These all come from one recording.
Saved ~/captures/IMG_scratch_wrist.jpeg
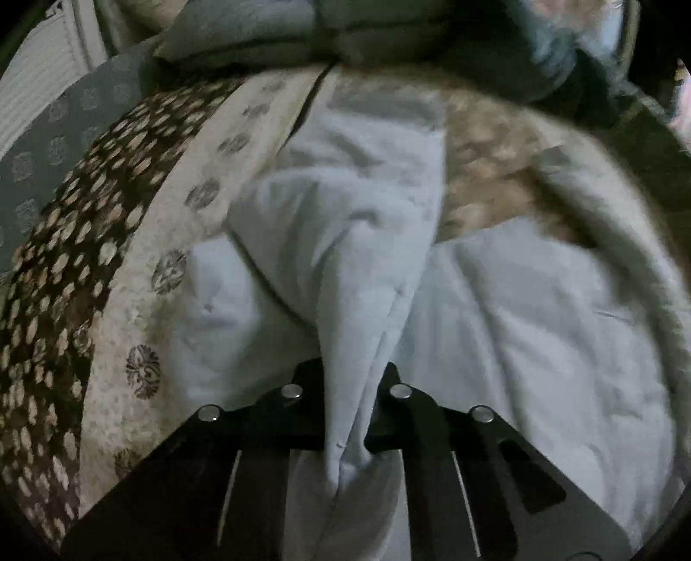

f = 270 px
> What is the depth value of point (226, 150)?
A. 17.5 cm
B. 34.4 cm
B.
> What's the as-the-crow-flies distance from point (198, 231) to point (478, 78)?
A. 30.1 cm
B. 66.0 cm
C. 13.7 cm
B.
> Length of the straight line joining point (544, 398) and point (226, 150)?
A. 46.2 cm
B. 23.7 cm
A.
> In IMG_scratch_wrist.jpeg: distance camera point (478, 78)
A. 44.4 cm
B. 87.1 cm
A.
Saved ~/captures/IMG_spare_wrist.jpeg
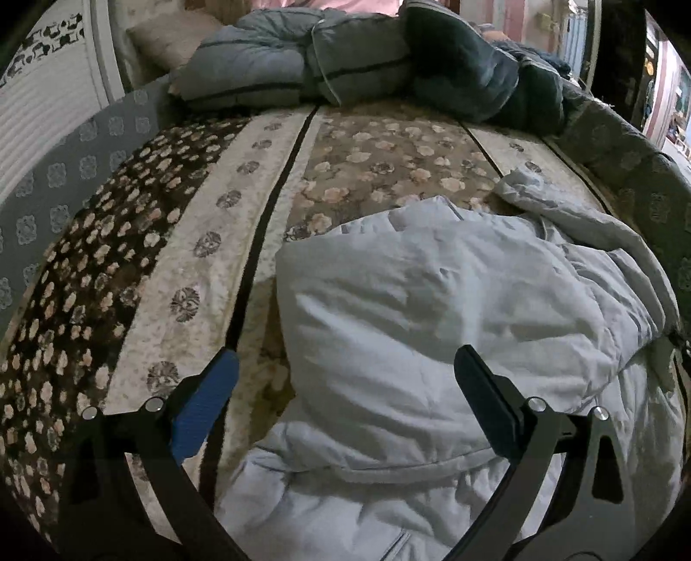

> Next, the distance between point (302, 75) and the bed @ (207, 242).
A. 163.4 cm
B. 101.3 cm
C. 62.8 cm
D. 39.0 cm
C.
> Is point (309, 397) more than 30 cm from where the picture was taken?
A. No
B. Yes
A.
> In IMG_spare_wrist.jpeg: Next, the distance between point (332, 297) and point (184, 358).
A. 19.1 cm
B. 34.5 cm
A.
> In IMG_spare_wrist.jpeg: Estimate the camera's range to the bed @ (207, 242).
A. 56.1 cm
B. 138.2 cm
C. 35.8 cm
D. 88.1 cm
C.
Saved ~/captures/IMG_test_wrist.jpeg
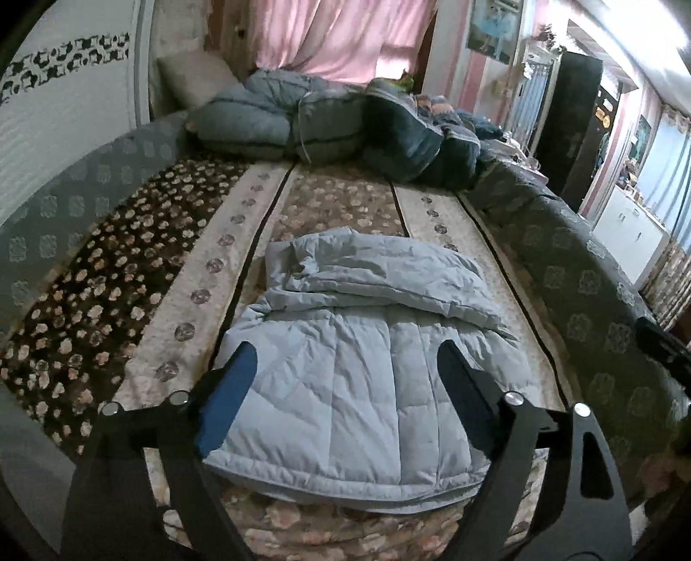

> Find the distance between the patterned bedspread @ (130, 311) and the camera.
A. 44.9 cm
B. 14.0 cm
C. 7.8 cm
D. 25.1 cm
A.
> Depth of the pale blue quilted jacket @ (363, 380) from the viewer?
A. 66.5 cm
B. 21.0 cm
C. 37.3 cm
C.
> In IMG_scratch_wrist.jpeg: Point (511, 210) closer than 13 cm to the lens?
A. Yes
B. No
B.
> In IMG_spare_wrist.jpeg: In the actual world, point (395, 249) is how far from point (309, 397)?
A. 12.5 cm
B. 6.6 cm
A.
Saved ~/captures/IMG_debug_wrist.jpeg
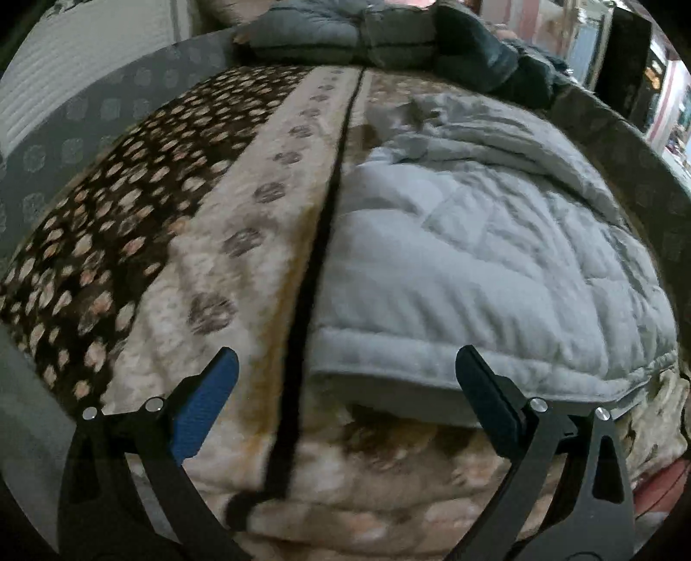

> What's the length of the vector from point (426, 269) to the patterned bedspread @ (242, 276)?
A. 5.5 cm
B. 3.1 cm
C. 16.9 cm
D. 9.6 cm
C.
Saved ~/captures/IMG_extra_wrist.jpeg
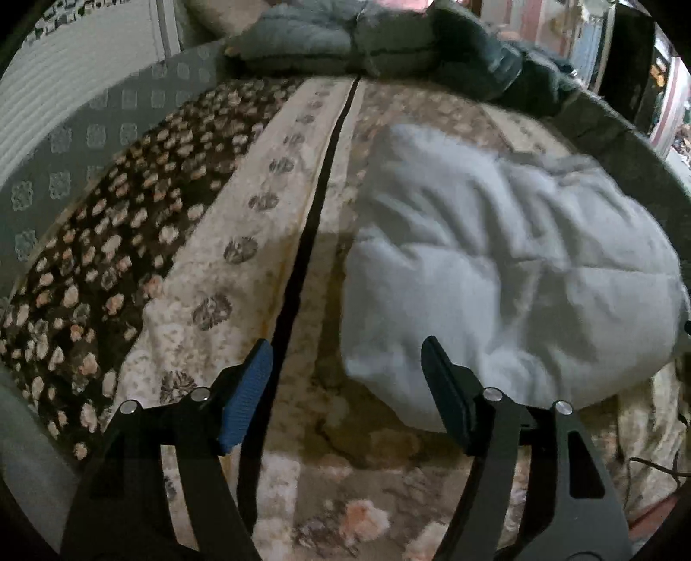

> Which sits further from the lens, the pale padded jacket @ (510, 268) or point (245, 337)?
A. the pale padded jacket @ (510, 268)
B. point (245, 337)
B.
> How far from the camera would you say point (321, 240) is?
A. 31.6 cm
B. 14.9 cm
A.
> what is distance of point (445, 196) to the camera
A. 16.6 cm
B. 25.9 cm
A.
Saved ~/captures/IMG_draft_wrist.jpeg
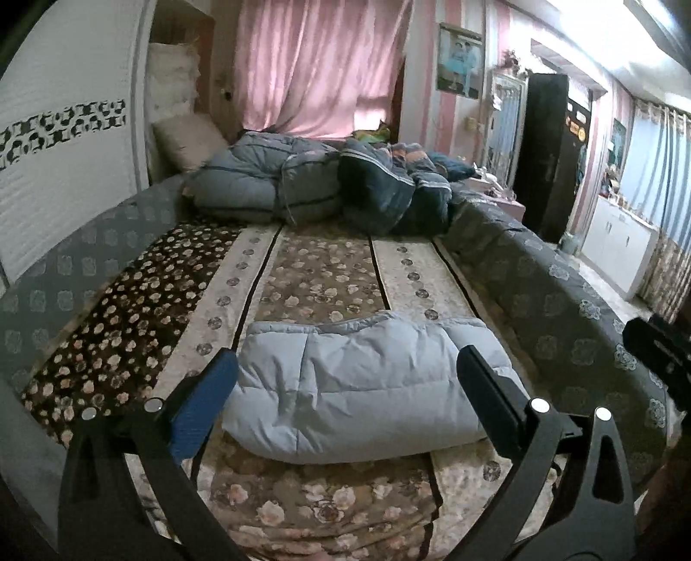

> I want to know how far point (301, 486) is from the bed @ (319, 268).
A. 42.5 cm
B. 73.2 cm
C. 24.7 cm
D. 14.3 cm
B.
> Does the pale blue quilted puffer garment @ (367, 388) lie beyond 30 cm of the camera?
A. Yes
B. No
A.
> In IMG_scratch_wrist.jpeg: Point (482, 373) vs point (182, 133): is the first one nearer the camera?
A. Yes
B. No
A.
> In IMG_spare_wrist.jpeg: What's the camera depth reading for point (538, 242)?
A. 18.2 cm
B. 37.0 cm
A.
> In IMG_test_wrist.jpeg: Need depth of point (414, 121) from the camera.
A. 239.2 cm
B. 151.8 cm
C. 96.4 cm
C.
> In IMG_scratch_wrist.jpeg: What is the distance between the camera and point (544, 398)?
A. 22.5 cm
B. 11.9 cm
B.
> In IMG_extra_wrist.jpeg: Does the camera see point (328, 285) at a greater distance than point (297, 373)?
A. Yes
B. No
A.
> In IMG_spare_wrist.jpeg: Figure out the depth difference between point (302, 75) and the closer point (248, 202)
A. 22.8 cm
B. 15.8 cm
A.
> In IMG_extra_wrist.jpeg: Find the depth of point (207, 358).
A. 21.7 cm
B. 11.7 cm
A.
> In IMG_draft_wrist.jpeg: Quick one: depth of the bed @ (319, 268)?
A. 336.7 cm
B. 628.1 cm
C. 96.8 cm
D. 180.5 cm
C.
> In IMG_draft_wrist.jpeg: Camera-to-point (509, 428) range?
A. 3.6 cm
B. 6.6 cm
B.
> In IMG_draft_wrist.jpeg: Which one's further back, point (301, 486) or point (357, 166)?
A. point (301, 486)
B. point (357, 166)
B.
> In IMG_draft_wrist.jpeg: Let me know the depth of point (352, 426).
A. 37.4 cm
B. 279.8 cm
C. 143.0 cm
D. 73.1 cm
A.
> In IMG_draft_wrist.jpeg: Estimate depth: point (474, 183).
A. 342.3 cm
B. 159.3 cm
B.
